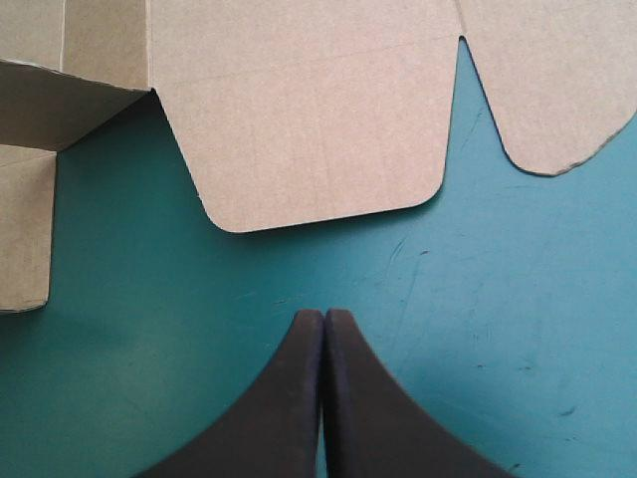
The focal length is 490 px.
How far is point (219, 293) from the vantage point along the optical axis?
27.6 cm

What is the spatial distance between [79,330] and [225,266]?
0.317 feet

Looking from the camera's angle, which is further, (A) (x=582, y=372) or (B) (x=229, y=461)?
(A) (x=582, y=372)

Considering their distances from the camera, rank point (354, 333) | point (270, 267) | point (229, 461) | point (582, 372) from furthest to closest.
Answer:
point (270, 267) → point (582, 372) → point (354, 333) → point (229, 461)

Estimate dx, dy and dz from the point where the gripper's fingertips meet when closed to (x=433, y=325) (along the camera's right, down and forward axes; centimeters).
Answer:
(5.5, 2.1, 11.8)

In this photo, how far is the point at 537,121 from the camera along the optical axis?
0.256 metres

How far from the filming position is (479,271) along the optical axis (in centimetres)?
24.2

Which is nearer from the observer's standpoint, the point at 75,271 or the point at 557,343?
the point at 557,343

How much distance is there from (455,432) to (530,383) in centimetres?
4.0

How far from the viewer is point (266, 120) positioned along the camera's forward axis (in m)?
0.279

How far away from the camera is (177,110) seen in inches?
11.40

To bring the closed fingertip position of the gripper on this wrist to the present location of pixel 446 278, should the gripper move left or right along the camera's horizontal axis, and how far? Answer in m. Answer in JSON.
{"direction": "right", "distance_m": 0.063}

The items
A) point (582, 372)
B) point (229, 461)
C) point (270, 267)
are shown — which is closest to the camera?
point (229, 461)

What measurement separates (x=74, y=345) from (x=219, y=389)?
0.097 m

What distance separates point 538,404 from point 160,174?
0.798ft

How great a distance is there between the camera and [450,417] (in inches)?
8.90

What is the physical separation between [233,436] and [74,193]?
0.982 ft

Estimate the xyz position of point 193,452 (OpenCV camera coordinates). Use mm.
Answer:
(-16, 30, 64)

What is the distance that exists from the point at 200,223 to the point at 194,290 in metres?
0.040

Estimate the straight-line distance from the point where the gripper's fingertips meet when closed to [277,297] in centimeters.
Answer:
14.6

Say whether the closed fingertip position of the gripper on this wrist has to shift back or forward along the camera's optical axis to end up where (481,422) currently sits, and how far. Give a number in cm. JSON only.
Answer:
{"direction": "forward", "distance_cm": 10.0}

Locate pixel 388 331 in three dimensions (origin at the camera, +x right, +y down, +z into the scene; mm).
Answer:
(35, 57, 245)

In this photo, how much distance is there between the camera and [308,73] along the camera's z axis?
289 mm

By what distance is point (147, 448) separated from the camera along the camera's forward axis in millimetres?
259

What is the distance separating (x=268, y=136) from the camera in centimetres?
27.5

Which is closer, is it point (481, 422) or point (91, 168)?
point (481, 422)

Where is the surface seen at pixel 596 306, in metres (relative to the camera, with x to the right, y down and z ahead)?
(0.126, 0.041, 0.224)
